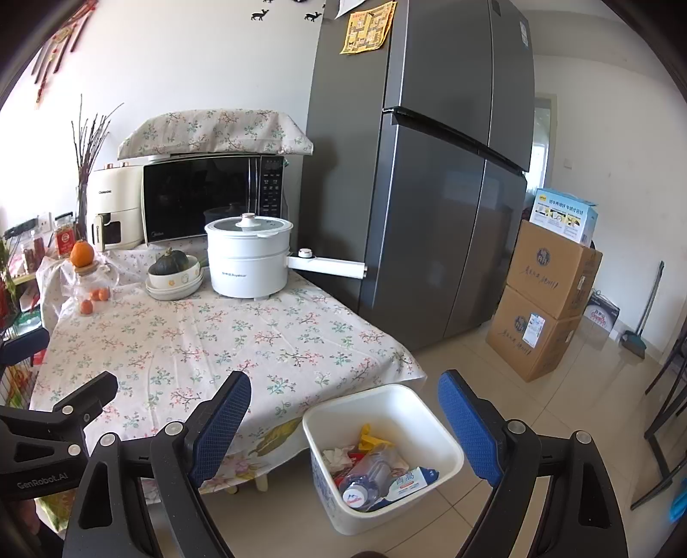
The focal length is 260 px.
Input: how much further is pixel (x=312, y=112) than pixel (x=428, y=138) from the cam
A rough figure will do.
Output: 309 mm
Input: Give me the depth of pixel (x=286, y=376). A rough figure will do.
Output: 426 mm
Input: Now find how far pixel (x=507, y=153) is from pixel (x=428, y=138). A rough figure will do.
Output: 468 mm
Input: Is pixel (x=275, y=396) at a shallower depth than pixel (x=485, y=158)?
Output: yes
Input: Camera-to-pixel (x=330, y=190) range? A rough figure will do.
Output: 860 mm
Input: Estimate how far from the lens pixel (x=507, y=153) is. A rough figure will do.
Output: 759 mm
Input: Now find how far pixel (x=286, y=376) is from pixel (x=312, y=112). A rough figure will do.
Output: 1021 mm
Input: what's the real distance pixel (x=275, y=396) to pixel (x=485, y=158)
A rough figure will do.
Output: 936 mm
